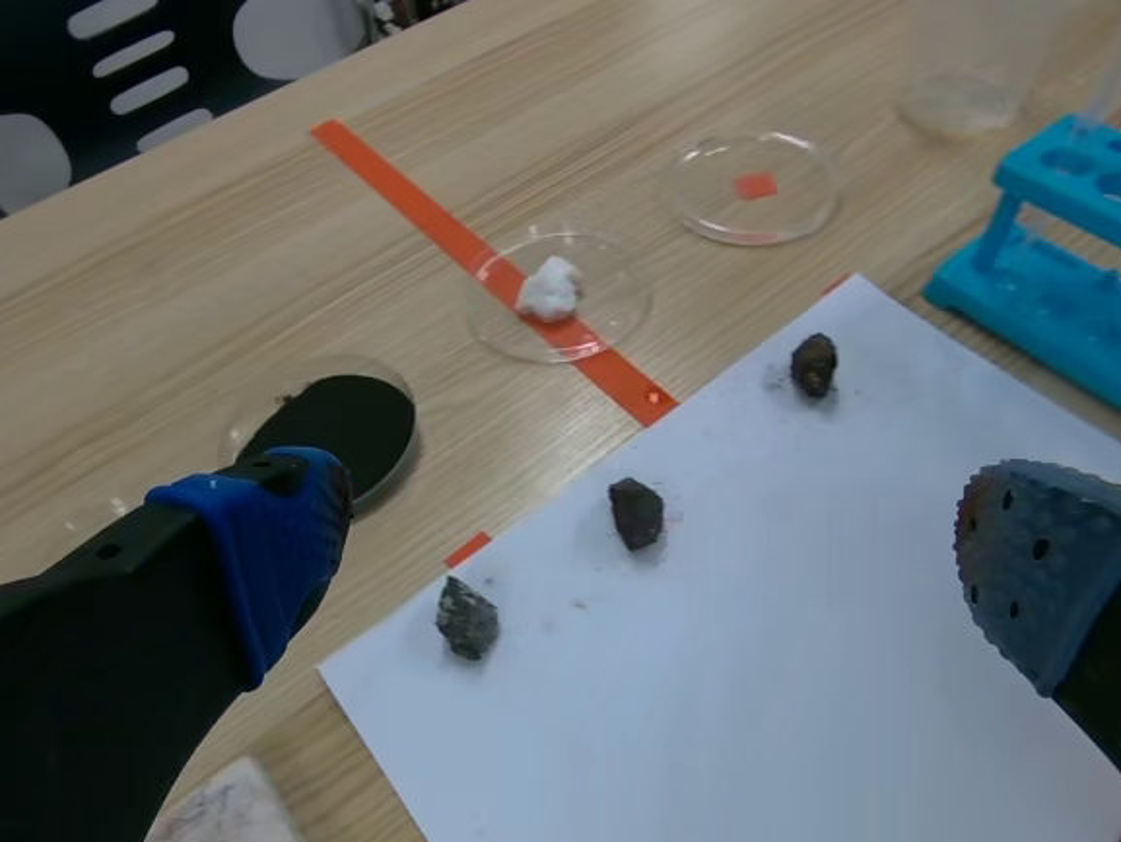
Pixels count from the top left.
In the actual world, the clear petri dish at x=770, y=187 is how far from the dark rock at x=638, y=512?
Around 22.6cm
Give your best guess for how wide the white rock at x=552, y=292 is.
Around 2.8cm
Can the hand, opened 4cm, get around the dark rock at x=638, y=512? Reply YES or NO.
YES
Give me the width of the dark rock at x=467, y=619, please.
Around 2.3cm
